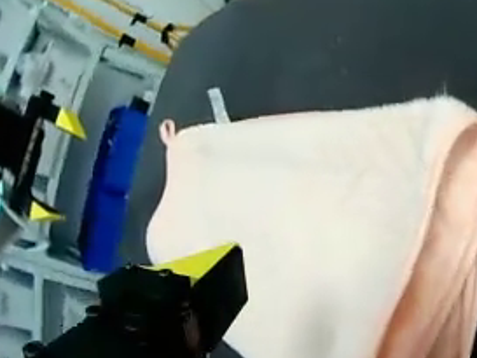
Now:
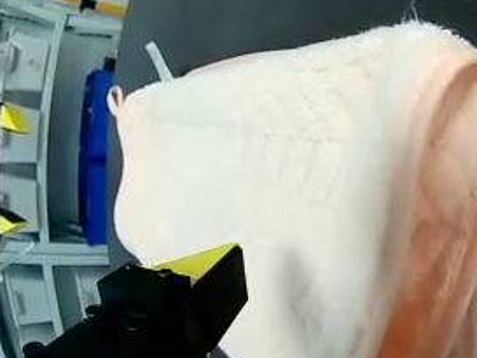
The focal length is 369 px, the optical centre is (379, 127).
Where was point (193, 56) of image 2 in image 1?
[245, 107]
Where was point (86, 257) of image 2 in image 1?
[78, 280]
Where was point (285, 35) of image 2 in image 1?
[334, 101]
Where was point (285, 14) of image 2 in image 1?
[336, 84]
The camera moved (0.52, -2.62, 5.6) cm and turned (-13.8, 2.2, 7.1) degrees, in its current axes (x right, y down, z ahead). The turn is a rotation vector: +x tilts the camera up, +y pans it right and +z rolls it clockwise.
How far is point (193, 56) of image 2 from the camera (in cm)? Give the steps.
Same point in image 1: (245, 107)
Lens distortion: too large to triangulate
Depth by eye ~ 30.5 cm
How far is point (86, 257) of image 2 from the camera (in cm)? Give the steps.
Same point in image 1: (78, 280)
Lens distortion: too large to triangulate
Depth by eye ~ 138.5 cm
